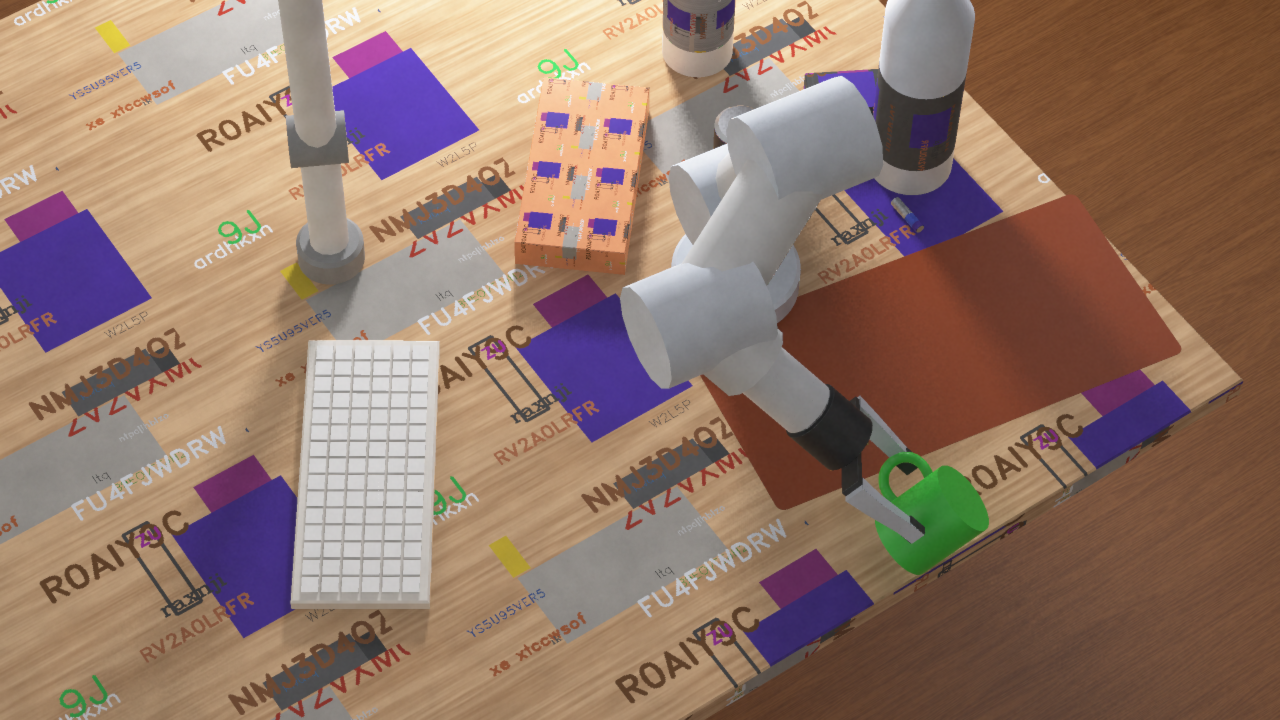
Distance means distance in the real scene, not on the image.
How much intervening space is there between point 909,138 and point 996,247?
0.148 metres

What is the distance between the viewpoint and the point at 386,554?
2.849m

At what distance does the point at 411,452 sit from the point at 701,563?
0.302 metres

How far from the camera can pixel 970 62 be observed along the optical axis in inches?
169.79

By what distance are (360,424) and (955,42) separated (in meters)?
0.689

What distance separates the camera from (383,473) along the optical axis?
290.3 centimetres

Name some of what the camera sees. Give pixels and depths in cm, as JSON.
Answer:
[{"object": "mug", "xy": [936, 510], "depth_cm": 277.3}, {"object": "keyboard", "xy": [367, 476], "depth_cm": 290.2}]

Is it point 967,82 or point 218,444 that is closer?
point 218,444

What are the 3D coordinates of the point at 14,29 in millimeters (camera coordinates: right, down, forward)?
(-672, -355, 3237)

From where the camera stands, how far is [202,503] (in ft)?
9.511

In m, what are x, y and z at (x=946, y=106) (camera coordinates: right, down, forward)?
(0.307, -0.254, 3.016)

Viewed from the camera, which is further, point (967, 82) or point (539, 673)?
point (967, 82)

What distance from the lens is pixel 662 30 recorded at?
3.203 metres

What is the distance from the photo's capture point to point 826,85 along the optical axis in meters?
2.714

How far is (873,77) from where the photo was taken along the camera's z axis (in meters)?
3.159

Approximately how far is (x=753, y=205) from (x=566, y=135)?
1.578 ft

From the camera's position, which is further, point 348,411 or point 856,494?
point 348,411

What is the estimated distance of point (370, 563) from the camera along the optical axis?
2843 millimetres
